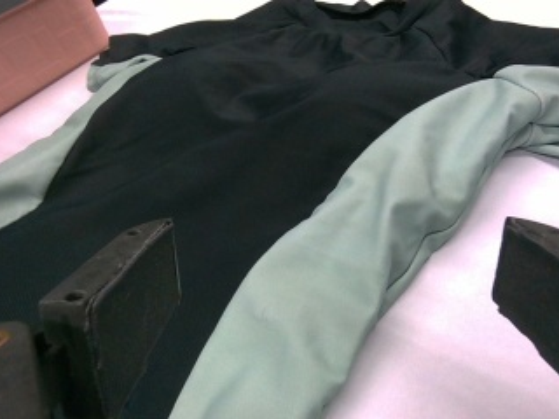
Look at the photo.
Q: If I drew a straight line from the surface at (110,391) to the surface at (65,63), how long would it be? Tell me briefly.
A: About 455 mm.
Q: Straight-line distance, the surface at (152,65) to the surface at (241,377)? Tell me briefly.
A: That's roughly 252 mm.
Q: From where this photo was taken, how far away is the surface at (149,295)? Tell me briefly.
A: The depth is 85 mm.
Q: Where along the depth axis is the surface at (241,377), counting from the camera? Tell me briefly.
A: I'd say 141 mm.
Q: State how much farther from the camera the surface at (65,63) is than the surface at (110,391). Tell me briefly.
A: 358 mm behind.
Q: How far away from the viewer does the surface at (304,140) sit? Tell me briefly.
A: Roughly 195 mm from the viewpoint.
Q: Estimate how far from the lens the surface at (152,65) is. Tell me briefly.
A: That's 301 mm.
